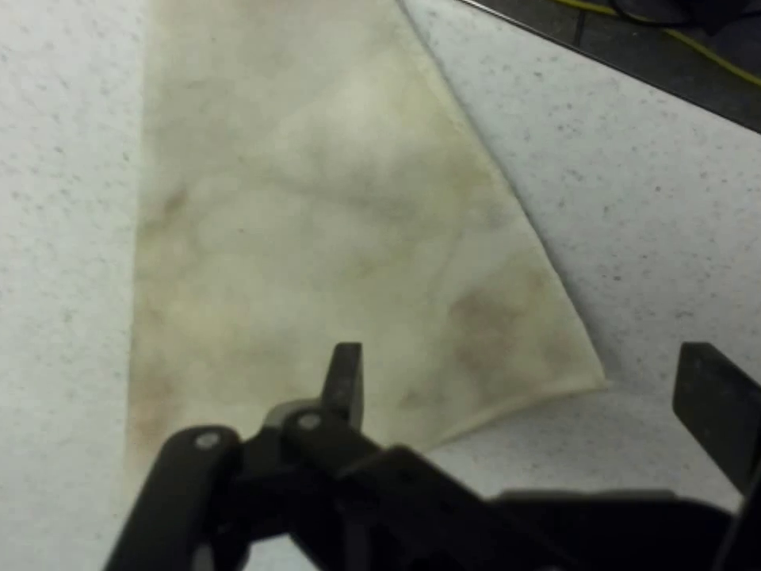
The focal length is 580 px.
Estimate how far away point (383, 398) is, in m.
0.256
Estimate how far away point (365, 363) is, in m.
0.252
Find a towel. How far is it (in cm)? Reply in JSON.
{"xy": [307, 222], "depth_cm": 23.1}
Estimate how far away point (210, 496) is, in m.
0.094
